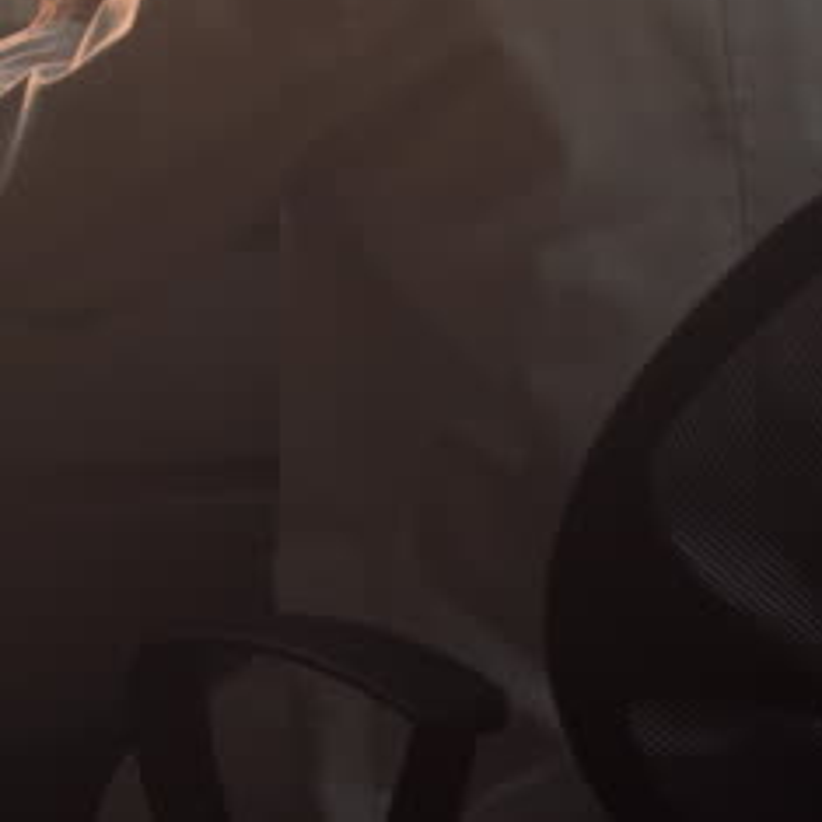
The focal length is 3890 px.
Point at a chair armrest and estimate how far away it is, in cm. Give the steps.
Position in the image: (344, 662)
Edges: (148, 645), (505, 697)
Size in the image = sqrt((505 - 148)^2 + (697 - 645)^2) = 361 px
Actual size: about 18.6 cm
Depth = focal length * actual size / size in the image = 3890 * 18.6 / 361 = 200.4 cm
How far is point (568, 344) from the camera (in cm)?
214.6
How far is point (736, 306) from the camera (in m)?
1.918
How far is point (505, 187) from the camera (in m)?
2.161
